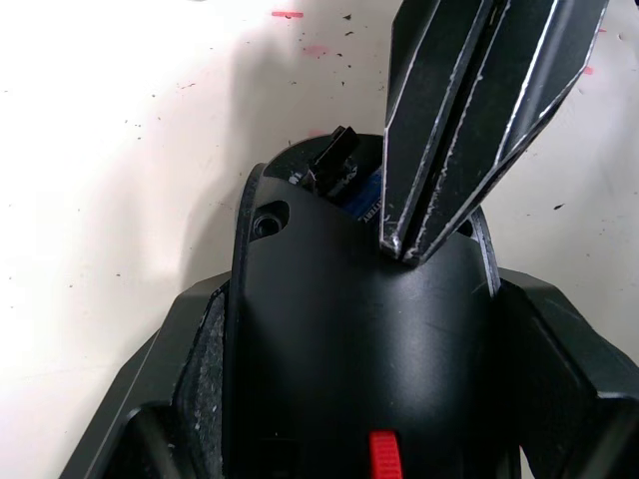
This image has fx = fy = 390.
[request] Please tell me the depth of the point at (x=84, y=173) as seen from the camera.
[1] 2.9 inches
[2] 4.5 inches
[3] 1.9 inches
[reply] [2]
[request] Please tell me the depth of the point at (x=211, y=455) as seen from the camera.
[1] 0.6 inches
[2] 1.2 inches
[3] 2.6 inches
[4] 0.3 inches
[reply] [3]
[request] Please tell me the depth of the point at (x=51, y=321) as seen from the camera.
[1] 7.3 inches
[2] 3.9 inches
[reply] [2]
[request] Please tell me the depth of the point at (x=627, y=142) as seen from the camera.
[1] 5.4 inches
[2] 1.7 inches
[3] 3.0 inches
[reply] [1]
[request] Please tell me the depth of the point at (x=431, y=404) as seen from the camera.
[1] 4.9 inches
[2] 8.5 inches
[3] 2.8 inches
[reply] [3]
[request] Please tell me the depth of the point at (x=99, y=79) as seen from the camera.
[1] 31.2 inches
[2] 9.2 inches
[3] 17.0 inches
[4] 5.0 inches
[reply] [4]
